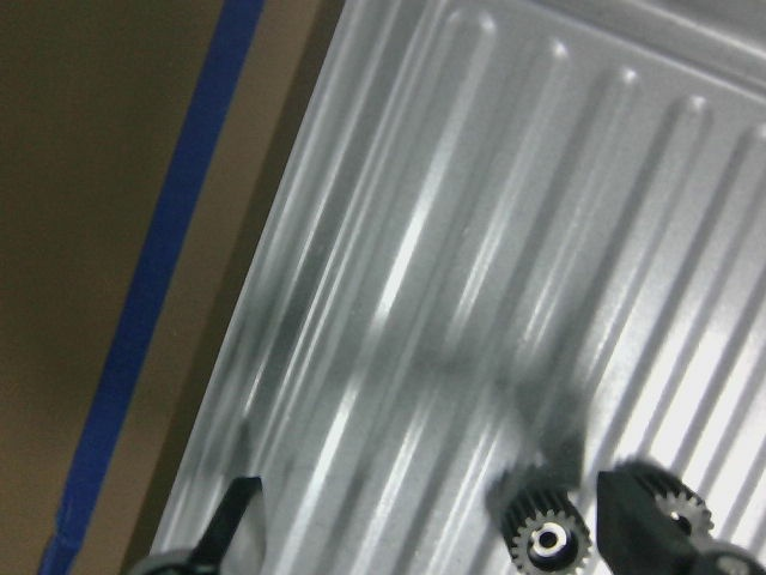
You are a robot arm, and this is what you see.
Distance of the ribbed metal tray at column 506, row 276 from the gripper fingertips?
A) 2.6 inches B) 6.3 inches C) 4.0 inches
A
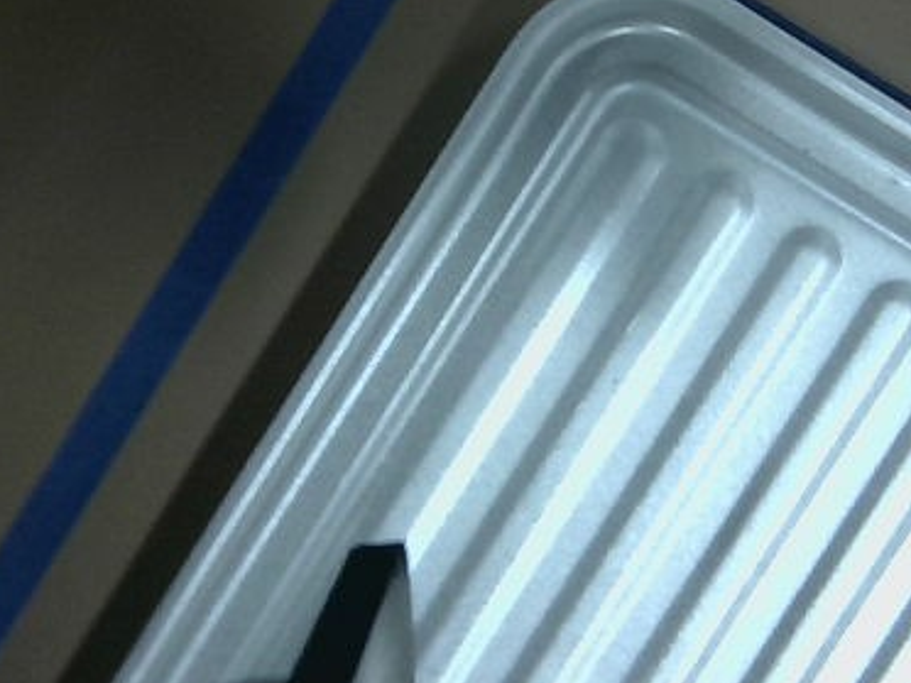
Distance of the ribbed metal tray at column 706, row 351 from the gripper fingertips?
A) 2.4 inches B) 1.5 inches
A
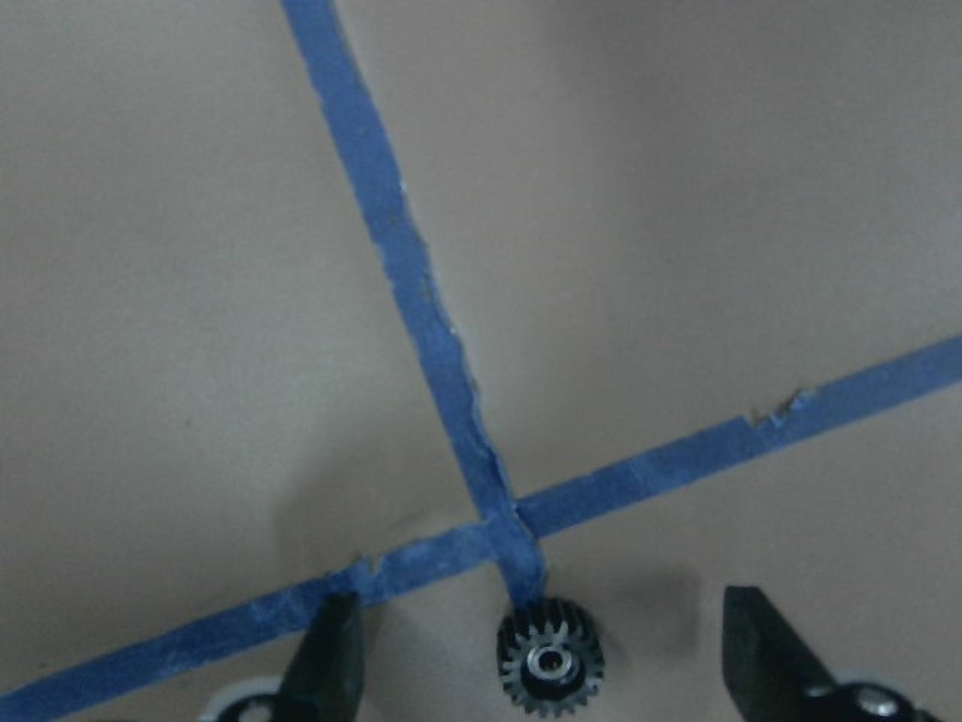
Distance of the bearing gear at column 549, row 650 from the gripper fingertips, in inches?
0.6 inches
